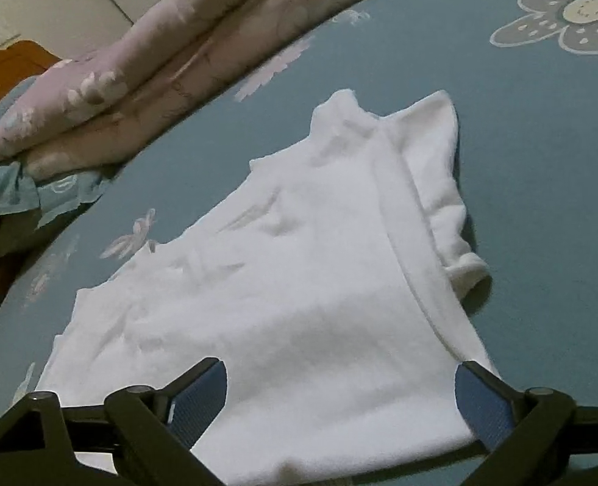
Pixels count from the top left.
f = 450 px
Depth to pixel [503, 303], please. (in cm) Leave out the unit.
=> 16.9
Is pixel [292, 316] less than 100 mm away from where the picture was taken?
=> No.
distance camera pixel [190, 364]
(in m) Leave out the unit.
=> 0.240
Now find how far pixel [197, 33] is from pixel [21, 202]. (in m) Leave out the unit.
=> 0.561
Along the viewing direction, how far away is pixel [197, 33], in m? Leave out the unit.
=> 0.714
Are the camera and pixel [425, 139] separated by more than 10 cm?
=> Yes.
